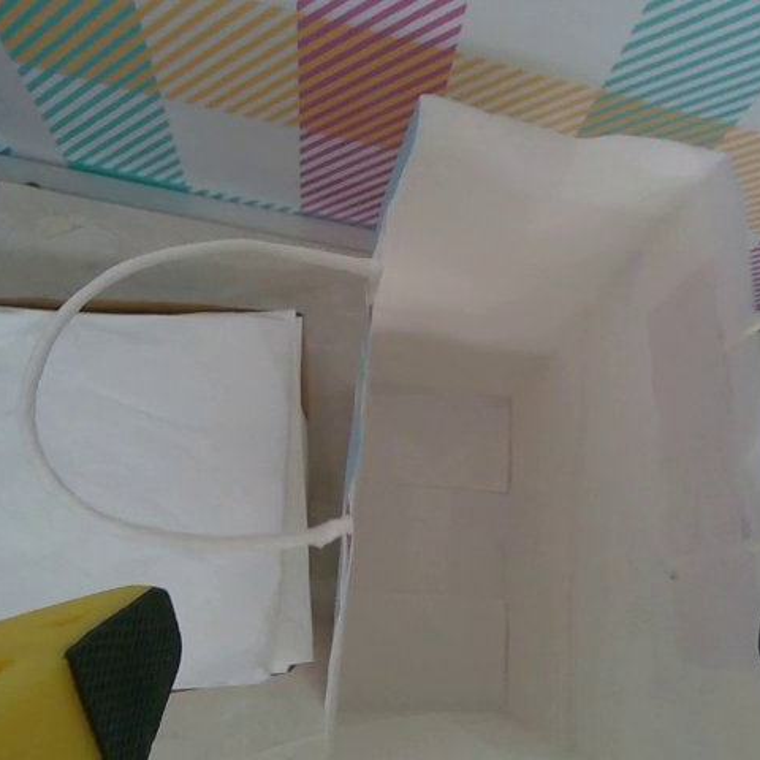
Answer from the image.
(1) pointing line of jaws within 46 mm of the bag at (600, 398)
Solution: no
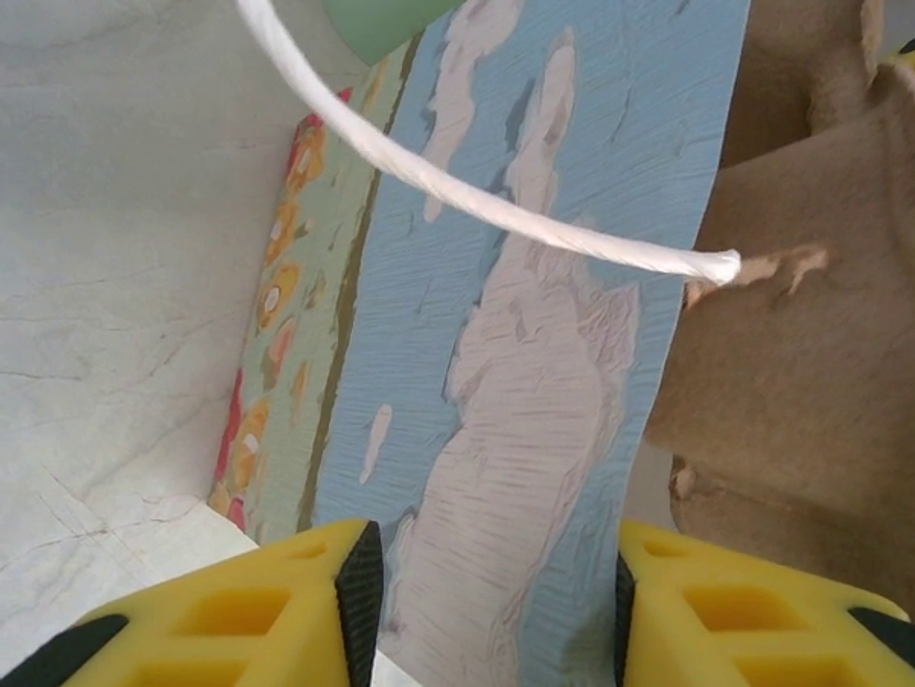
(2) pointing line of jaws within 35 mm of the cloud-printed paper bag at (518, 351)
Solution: yes
